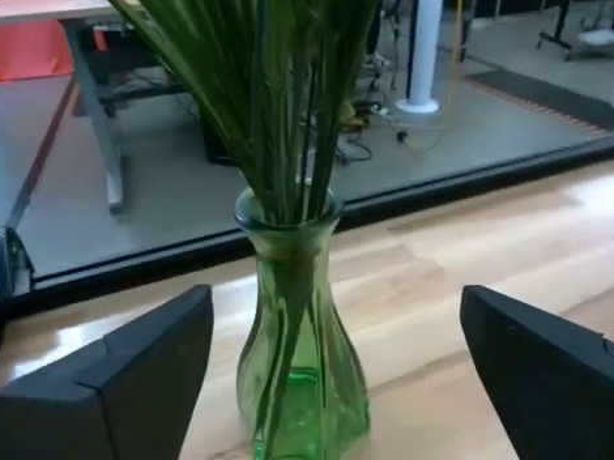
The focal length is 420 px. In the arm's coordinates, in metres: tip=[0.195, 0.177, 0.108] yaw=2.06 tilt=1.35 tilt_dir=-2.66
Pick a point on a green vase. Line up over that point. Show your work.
Green vase: at (302, 390)
Spot straight below the gripper: below the image
Error right in the image ≈ -0.010 m
Error up in the image ≈ 0.022 m
Image right, in the arm's axes = (cos(yaw), sin(yaw)) = (cos(2.06), sin(2.06)) = (-0.470, 0.883)
Image up, in the arm's axes = (-sin(yaw), cos(yaw)) = (-0.883, -0.470)
Move = error right × image right + error up × image up = -0.010 × (-0.470, 0.883) + 0.022 × (-0.883, -0.470) = (-0.015, -0.019) m
New position = tip + move = (0.195, 0.177) + (-0.015, -0.019) = (0.180, 0.158) m
Distance to move = √((-0.015)² + (-0.019)²) = 0.024 m
Lined up before moving (within 0.02 m)? 0.024 ≥ 0.02, so no
